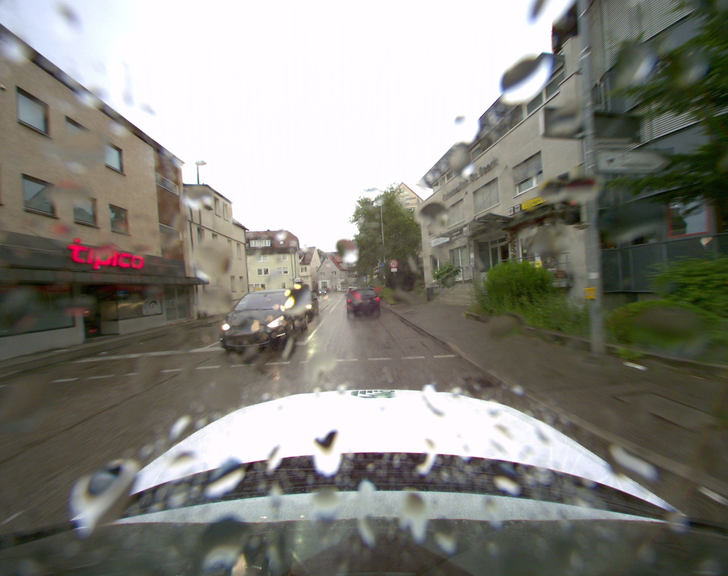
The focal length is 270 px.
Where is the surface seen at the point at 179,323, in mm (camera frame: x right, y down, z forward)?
(-10466, 2021, 15015)

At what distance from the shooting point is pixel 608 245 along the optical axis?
11.5 metres

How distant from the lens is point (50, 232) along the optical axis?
908 cm

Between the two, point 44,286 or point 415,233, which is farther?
point 415,233

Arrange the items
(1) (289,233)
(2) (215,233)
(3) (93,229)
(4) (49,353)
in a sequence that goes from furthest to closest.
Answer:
(1) (289,233) → (2) (215,233) → (3) (93,229) → (4) (49,353)

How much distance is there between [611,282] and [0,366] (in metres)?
19.9

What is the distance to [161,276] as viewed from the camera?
12.7 meters

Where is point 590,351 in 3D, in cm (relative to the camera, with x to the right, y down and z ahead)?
(389, 114, 479)

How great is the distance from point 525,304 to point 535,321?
175 cm

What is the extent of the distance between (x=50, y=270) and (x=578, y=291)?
17.9 m

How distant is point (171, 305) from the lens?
1518cm

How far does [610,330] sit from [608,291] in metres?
7.43

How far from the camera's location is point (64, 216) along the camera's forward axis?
9.55 meters

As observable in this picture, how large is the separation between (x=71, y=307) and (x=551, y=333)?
49.3 feet

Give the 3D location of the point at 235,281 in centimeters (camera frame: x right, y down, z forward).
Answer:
(-1140, -39, 2319)

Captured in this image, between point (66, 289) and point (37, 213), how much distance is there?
8.34 feet

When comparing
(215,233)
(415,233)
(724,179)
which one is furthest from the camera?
(415,233)

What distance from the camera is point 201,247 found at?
17.4 metres

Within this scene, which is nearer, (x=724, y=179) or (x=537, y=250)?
(x=724, y=179)

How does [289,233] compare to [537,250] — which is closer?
[537,250]

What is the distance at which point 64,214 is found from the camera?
9578 millimetres

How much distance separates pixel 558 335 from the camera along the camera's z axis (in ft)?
18.8

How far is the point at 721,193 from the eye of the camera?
5253mm
